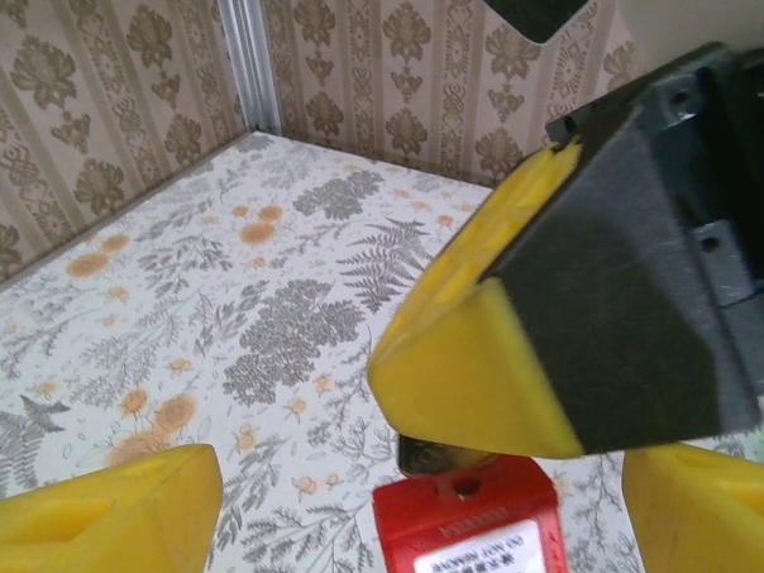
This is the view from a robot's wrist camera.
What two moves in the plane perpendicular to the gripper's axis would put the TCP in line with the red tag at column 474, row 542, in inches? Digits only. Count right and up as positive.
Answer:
[0.5, -0.9]
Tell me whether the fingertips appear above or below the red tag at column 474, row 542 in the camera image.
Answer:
above
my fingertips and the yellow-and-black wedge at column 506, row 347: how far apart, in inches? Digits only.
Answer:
1.2
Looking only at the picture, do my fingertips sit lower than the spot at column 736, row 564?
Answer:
no
